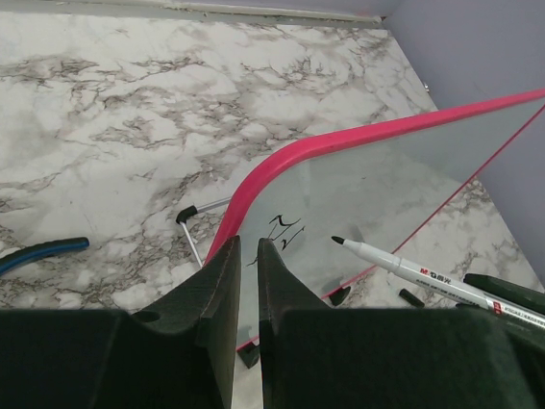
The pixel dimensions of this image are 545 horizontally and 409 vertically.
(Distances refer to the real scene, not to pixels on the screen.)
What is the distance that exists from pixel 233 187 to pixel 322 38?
15.46 inches

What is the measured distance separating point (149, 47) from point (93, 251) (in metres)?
0.277

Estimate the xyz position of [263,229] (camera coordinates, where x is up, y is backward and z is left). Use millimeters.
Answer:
(-11, -167, 4)

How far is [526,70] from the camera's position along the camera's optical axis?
0.704 metres

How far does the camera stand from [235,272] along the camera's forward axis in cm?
12.2

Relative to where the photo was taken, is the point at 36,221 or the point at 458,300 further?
the point at 36,221

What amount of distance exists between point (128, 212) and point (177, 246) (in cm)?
6.1

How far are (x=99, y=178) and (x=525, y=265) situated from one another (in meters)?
0.783

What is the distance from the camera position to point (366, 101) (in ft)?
2.242

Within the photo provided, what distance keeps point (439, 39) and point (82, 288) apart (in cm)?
83.2

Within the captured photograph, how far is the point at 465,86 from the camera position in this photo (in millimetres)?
789

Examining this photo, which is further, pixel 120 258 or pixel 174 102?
pixel 174 102

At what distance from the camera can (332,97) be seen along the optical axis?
25.01 inches

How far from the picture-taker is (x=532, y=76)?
2.293ft

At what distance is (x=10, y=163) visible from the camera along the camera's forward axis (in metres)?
0.341

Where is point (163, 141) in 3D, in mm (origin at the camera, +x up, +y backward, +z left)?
(73, -434, 126)

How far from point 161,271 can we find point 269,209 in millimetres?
254

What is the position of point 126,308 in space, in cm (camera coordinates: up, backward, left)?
(-9.6, -34.5, 13.5)

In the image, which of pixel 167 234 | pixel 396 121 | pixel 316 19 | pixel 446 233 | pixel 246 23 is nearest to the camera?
pixel 396 121

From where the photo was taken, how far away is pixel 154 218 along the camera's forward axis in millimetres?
392

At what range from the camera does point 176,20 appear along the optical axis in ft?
1.710

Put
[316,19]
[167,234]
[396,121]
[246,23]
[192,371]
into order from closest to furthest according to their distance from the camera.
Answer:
[192,371], [396,121], [167,234], [246,23], [316,19]

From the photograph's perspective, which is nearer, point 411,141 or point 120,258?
point 411,141
